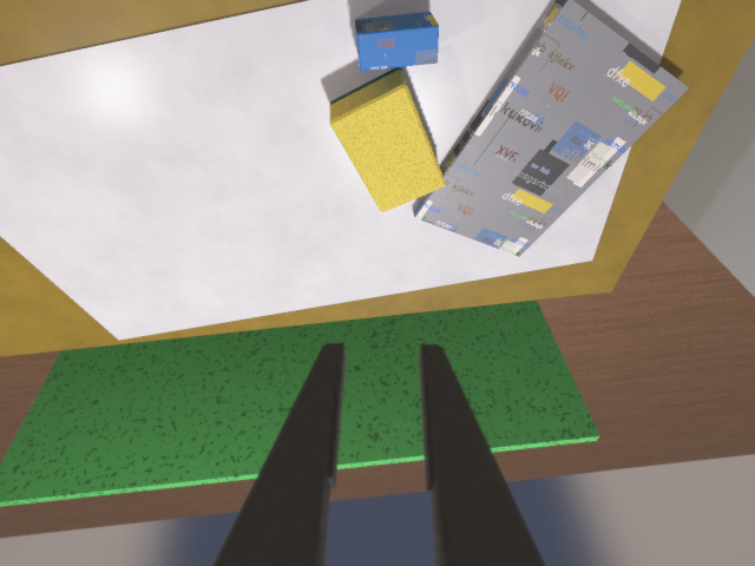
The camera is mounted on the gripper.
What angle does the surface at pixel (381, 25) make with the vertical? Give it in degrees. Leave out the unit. 1
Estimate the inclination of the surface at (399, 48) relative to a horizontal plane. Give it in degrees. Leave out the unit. 0
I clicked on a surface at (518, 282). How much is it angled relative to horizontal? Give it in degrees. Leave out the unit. 0
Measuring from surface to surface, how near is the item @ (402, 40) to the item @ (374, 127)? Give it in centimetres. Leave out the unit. 1.2
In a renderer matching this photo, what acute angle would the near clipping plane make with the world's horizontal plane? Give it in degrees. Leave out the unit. 47
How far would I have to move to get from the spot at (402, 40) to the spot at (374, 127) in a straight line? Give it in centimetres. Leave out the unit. 6.5
